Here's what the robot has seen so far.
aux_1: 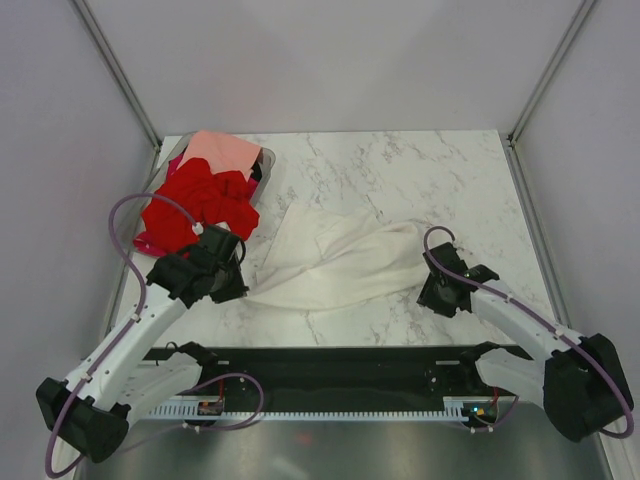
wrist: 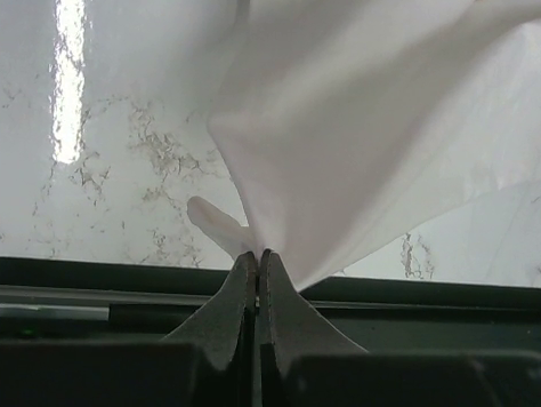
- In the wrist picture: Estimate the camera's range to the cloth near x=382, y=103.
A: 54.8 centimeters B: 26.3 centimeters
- B
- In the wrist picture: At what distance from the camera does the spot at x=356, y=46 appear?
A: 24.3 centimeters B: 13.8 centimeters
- A
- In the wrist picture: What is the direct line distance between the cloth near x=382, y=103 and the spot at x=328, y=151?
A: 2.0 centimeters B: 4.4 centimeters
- B
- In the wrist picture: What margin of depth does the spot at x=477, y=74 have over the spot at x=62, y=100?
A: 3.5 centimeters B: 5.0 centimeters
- A
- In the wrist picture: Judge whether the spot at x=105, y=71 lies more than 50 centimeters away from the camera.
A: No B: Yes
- A
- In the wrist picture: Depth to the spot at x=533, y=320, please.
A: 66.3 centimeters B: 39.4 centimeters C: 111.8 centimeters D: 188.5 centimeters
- B
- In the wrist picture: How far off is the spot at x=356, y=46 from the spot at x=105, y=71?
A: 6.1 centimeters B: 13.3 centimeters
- B
